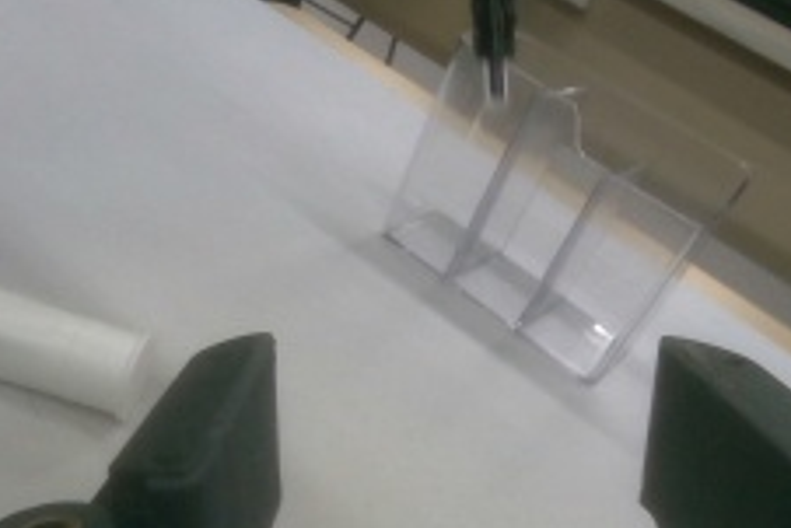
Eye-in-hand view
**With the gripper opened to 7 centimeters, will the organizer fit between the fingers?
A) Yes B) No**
B) No

